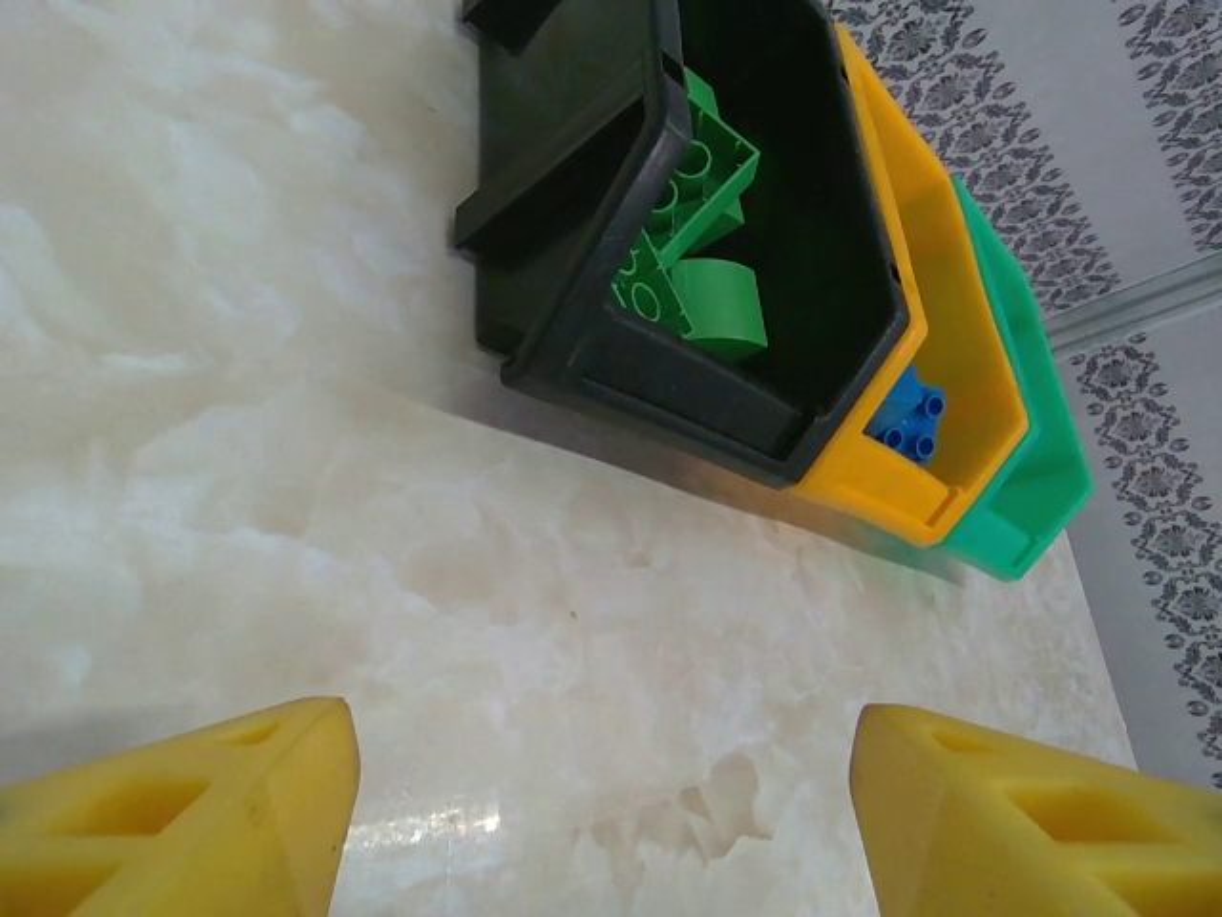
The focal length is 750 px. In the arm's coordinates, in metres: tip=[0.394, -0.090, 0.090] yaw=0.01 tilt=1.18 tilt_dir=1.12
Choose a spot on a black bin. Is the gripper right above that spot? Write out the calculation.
Black bin: at (583, 94)
Going straight down, the gripper lands at: (304, 782)
Error right in the picture ≈ 0.010 m
Error up in the picture ≈ 0.156 m
Picture right, in the arm's axes = (cos(yaw), sin(yaw)) = (cos(0.01), sin(0.01)) = (1.000, 0.010)
Picture up, in the arm's axes = (-sin(yaw), cos(yaw)) = (-0.010, 1.000)
Move = error right * picture right + error up * picture up = 0.010 * (1.000, 0.010) + 0.156 * (-0.010, 1.000) = (0.008, 0.156) m
New position = tip + move = (0.394, -0.090) + (0.008, 0.156) = (0.402, 0.066) m
Length of the move = sqrt(0.008^2 + 0.156^2) = 0.156 m
Lined up (within 0.02 m)? 0.156 >= 0.02, so no
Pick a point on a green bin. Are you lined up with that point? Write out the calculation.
Green bin: at (1037, 491)
Going straight down, the gripper lands at: (304, 782)
Error right in the picture ≈ 0.357 m
Error up in the picture ≈ 0.175 m
Picture right, in the arm's axes = (cos(yaw), sin(yaw)) = (cos(0.01), sin(0.01)) = (1.000, 0.010)
Picture up, in the arm's axes = (-sin(yaw), cos(yaw)) = (-0.010, 1.000)
Move = error right * picture right + error up * picture up = 0.357 * (1.000, 0.010) + 0.175 * (-0.010, 1.000) = (0.355, 0.179) m
New position = tip + move = (0.394, -0.090) + (0.355, 0.179) = (0.749, 0.089) m
Length of the move = sqrt(0.355^2 + 0.179^2) = 0.398 m
Lined up (within 0.02 m)? 0.398 >= 0.02, so no
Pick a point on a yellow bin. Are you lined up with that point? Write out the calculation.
Yellow bin: at (951, 344)
Going straight down, the gripper lands at: (304, 782)
Error right in the picture ≈ 0.229 m
Error up in the picture ≈ 0.198 m
Picture right, in the arm's axes = (cos(yaw), sin(yaw)) = (cos(0.01), sin(0.01)) = (1.000, 0.010)
Picture up, in the arm's axes = (-sin(yaw), cos(yaw)) = (-0.010, 1.000)
Move = error right * picture right + error up * picture up = 0.229 * (1.000, 0.010) + 0.198 * (-0.010, 1.000) = (0.227, 0.200) m
New position = tip + move = (0.394, -0.090) + (0.227, 0.200) = (0.621, 0.110) m
Length of the move = sqrt(0.227^2 + 0.200^2) = 0.303 m
Lined up (within 0.02 m)? 0.303 >= 0.02, so no
